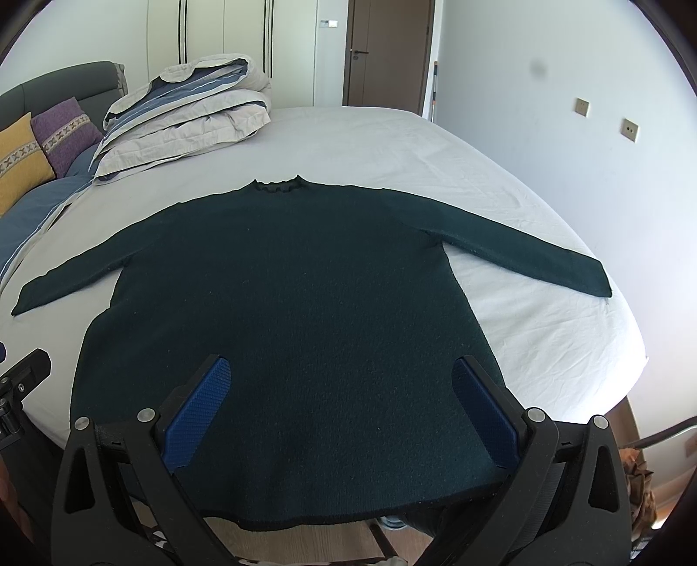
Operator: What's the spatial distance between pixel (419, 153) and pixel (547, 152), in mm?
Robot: 939
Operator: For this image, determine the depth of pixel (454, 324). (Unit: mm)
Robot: 314
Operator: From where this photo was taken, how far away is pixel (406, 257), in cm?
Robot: 40
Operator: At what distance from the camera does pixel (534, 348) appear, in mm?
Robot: 289
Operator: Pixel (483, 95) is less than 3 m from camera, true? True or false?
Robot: True.
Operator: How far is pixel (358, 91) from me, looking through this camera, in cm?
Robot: 244
